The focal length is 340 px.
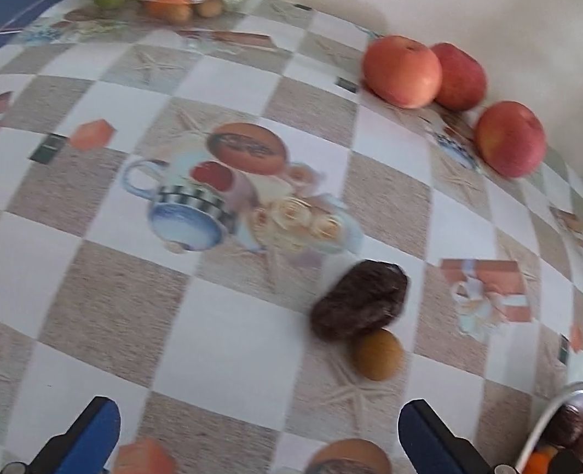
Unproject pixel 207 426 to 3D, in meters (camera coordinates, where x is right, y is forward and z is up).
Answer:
(-0.038, 0.134, -0.087)

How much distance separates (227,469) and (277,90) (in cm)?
25.2

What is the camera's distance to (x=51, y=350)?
12.7 cm

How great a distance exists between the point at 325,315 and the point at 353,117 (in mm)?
165

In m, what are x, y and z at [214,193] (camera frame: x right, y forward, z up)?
(-0.044, 0.190, 0.026)

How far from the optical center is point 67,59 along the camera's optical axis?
0.22m

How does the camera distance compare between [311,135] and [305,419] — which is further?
[311,135]

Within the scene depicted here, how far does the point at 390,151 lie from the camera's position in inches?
9.60

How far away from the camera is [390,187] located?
0.743ft

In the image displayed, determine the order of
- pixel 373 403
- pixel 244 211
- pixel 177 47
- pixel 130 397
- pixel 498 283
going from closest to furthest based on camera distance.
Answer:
1. pixel 130 397
2. pixel 373 403
3. pixel 244 211
4. pixel 498 283
5. pixel 177 47

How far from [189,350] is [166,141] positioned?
5.14 inches

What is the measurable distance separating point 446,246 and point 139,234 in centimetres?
19.7

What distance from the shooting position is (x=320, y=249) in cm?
19.3

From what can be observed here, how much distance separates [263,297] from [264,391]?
1.89 inches

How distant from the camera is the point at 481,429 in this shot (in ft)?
0.56

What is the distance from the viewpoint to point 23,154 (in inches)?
6.70

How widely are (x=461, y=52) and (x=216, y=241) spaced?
0.32m

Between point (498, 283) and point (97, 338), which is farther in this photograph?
point (498, 283)

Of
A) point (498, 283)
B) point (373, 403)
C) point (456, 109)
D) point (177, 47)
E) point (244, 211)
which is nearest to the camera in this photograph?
point (373, 403)

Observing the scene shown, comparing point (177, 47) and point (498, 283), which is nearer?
point (498, 283)

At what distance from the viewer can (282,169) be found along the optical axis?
210 millimetres

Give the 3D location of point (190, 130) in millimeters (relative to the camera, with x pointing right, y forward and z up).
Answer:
(-64, 207, 72)

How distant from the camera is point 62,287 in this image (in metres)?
0.14
